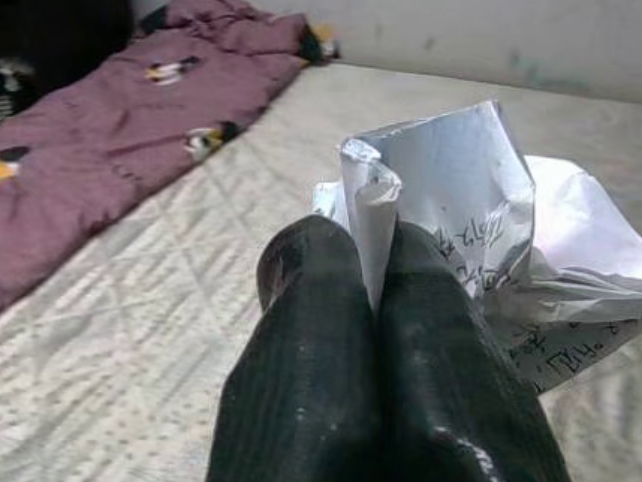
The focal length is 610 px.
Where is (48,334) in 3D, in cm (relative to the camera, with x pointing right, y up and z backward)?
(-29.0, -9.9, -64.5)

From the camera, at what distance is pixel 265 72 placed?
121.5 cm

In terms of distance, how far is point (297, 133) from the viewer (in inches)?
41.68

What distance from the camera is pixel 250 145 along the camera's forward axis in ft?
3.34

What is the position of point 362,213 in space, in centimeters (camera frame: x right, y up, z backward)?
(0.5, 0.3, -7.7)

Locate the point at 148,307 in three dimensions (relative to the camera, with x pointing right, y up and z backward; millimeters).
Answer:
(-193, -74, -681)

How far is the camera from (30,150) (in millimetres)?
965

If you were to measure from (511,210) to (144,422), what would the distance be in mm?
508

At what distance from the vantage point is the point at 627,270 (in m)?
0.12

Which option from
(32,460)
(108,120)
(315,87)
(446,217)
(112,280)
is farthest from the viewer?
(315,87)

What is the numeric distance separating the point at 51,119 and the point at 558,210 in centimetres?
109.5

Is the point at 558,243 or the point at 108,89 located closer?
the point at 558,243

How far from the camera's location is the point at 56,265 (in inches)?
29.07

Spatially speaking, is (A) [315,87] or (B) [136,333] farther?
(A) [315,87]

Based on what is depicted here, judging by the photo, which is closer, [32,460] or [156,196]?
[32,460]

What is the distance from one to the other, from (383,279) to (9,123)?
1149 mm

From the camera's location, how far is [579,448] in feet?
1.75

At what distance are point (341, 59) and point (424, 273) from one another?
54.23 inches

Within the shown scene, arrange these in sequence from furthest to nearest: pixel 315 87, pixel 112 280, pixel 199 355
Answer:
pixel 315 87, pixel 112 280, pixel 199 355

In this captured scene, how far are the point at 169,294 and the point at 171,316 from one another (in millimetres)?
40

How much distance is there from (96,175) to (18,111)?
653 millimetres

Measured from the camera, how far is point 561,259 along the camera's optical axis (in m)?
0.12

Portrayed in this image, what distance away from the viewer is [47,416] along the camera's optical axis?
1.829 feet
